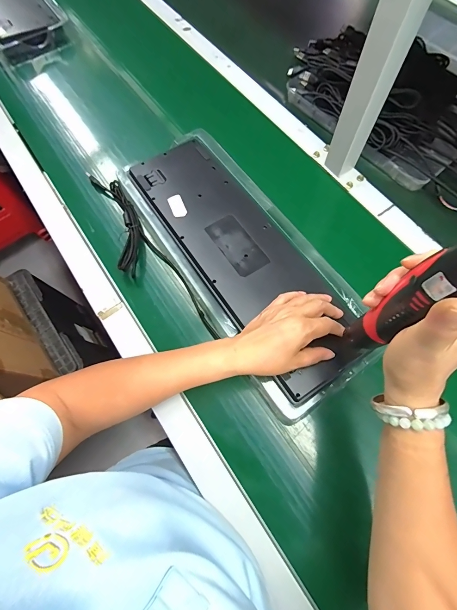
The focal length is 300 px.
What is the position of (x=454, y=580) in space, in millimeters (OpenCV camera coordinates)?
(167, 203, 224)

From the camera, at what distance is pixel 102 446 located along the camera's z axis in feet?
1.930

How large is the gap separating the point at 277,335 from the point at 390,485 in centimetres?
16.3

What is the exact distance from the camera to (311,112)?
560 millimetres

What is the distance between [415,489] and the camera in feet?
0.753

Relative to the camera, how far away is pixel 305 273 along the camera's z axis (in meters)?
0.429

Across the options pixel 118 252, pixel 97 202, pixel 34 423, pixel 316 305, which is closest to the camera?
pixel 34 423

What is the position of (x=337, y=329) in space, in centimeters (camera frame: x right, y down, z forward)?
(12.8, 2.9, 35.9)

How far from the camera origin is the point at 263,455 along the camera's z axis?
14.89 inches

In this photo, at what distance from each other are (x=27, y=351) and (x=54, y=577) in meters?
0.646

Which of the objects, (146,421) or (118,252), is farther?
(146,421)

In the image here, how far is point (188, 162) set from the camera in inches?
19.86

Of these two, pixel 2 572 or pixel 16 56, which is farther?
pixel 16 56

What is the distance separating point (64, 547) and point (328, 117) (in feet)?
2.192

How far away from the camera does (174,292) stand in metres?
0.477

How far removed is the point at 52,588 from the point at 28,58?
94.9 cm

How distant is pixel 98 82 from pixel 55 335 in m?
0.716

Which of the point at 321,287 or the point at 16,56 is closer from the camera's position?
the point at 321,287

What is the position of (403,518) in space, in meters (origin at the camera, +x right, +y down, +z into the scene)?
(0.133, 0.162, 0.231)

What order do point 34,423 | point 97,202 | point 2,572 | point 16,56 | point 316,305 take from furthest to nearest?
point 16,56
point 97,202
point 316,305
point 34,423
point 2,572

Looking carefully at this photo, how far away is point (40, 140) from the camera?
2.000 ft

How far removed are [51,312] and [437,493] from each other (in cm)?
101.1

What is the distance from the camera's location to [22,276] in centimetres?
92.2
